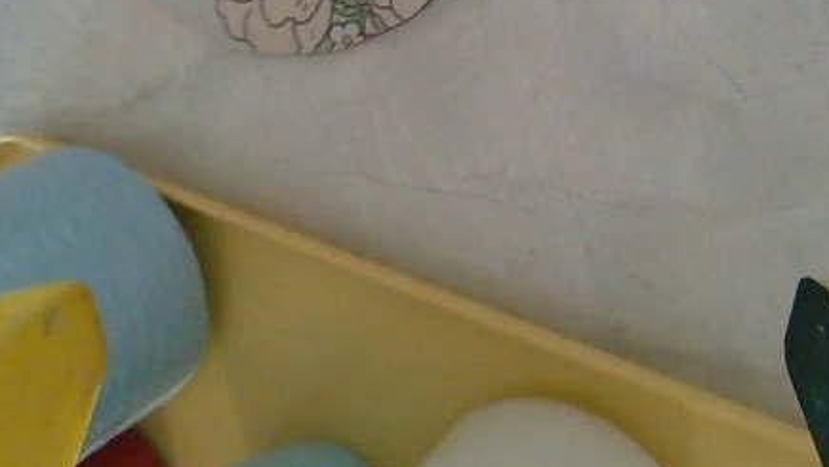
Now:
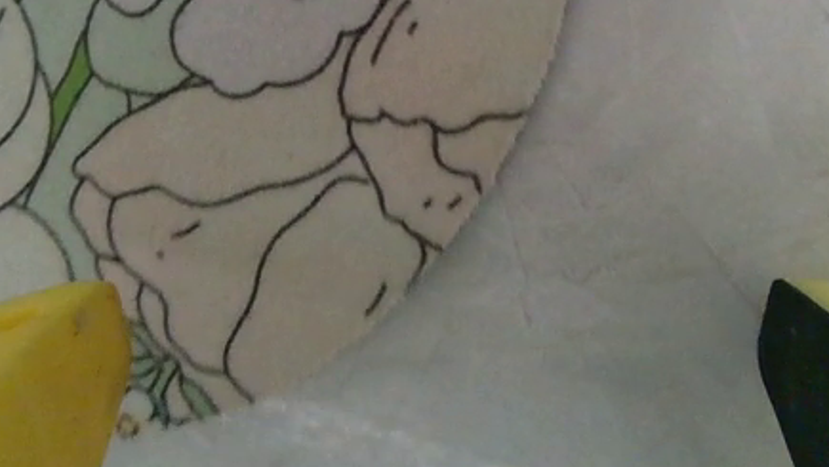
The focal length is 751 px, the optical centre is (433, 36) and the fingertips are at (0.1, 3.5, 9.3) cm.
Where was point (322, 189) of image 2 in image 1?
out of view
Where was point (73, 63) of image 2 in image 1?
out of view
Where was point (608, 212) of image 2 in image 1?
out of view
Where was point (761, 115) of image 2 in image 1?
out of view
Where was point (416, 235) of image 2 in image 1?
out of view
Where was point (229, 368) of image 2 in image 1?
[392, 5]
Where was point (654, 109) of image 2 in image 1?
out of view
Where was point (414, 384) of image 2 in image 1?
[473, 6]
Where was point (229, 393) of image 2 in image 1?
[392, 17]
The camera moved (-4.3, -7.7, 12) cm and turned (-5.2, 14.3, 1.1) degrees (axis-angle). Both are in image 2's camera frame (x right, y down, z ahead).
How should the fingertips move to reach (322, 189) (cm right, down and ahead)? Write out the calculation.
Same point in image 1: out of view, so can't triangulate
Depth: about 10.1 cm
Right of the camera = (x - centre x) * depth / focal length = (322 - 433) * 10.1 / 751 = -1.5 cm
Down from the camera = (y - centre y) * depth / focal length = (189 - 36) * 10.1 / 751 = 2.1 cm
From the fingertips = (right, down, depth) - fingertips = (-1.5, 2.1, 10.1) - (0.1, 3.5, 9.3) = (-1.6, -1.4, 0.8) cm
Is that point where the fingertips would close? maybe
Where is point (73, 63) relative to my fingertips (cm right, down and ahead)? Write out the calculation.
Same point in image 1: out of view, so can't triangulate
Depth: about 10.6 cm
Right of the camera = (x - centre x) * depth / focal length = (73 - 433) * 10.6 / 751 = -5.1 cm
Down from the camera = (y - centre y) * depth / focal length = (63 - 36) * 10.6 / 751 = 0.4 cm
From the fingertips = (right, down, depth) - fingertips = (-5.1, 0.4, 10.6) - (0.1, 3.5, 9.3) = (-5.2, -3.1, 1.3) cm
Is that point where the fingertips would close? no
